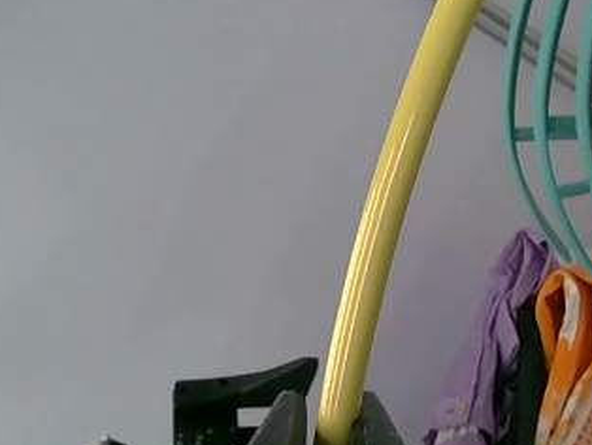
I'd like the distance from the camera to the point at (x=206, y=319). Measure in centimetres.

95.9 centimetres

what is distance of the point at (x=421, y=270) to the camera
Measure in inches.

39.6 inches

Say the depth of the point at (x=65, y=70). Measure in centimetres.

94.3 centimetres

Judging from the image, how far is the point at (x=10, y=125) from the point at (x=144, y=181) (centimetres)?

17.0 centimetres

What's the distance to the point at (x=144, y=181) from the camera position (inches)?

37.5 inches

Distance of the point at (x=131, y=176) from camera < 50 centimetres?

nope

